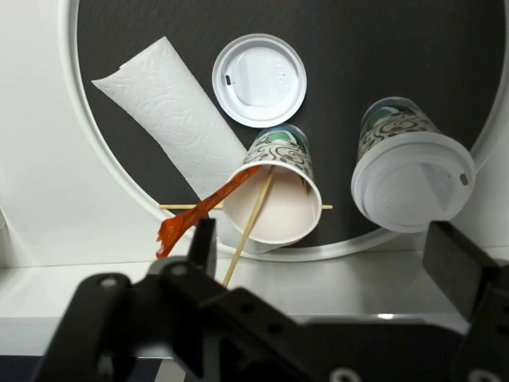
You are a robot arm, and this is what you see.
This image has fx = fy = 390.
To swap the places of the lidded cup and the loose lid, which way in the image must the lidded cup move, left or right? left
Switching this landscape shot to portrait by rotating it 90 degrees to the right, is the lidded cup above or below the loose lid? below
If a level laser beam moves upward across the image from its bottom, which of the lidded cup or the loose lid does it cross first? the lidded cup
